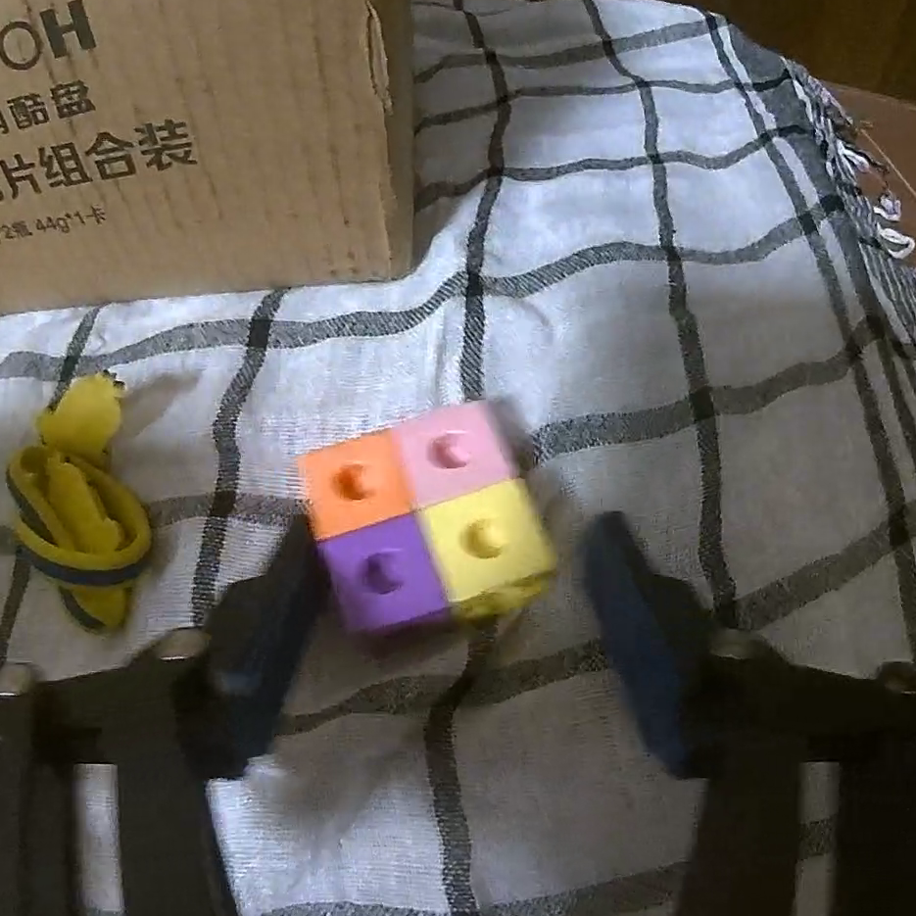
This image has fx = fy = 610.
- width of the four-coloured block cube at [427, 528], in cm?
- around 3.9 centimetres
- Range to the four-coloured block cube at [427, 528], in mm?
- around 107 millimetres
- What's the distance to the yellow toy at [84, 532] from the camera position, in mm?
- around 113 millimetres
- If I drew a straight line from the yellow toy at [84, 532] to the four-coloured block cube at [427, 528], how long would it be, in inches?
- around 3.1 inches
